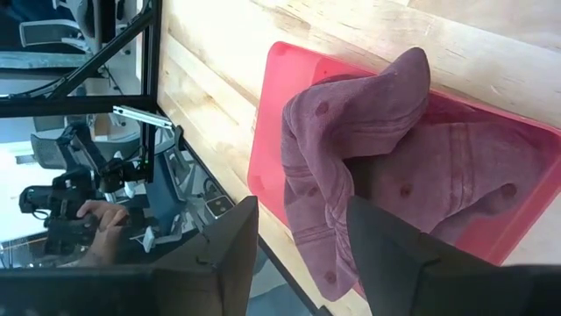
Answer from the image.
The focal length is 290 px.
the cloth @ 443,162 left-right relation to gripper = right
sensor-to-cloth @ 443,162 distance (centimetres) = 16.9
